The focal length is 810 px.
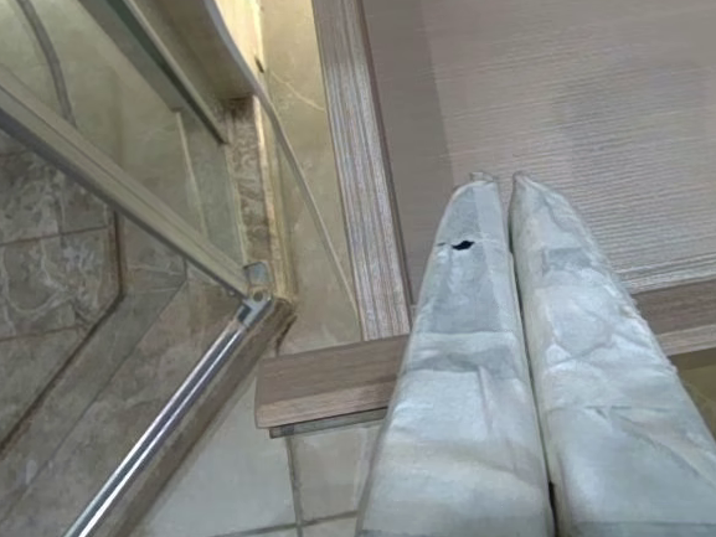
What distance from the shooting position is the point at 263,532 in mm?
597

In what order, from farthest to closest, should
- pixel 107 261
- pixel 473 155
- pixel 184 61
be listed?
pixel 107 261
pixel 184 61
pixel 473 155

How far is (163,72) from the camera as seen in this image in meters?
0.52

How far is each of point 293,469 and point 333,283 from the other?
0.14m

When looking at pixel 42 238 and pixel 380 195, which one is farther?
pixel 42 238

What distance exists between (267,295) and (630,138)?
298mm

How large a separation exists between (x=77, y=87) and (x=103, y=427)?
299 millimetres

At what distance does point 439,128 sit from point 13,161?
1.314 ft

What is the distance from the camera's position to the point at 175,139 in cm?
53.9

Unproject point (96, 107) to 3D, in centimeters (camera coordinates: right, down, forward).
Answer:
(-12.5, -7.7, 38.7)

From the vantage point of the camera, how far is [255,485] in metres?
0.61

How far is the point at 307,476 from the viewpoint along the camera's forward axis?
60.7 cm

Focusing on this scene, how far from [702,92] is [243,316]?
1.154ft

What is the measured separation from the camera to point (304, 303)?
0.64m

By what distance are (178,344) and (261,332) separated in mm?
60

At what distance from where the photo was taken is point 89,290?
0.63 meters

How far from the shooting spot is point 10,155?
0.66m

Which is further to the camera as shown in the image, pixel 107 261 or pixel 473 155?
pixel 107 261

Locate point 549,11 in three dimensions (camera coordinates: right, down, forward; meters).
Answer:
(0.103, -0.142, 0.429)

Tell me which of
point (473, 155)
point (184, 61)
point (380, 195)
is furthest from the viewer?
point (184, 61)

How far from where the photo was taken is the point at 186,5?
19.96 inches

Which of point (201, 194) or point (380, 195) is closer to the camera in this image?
point (380, 195)

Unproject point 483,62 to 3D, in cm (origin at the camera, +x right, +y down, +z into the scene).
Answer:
(6.6, -11.1, 42.5)
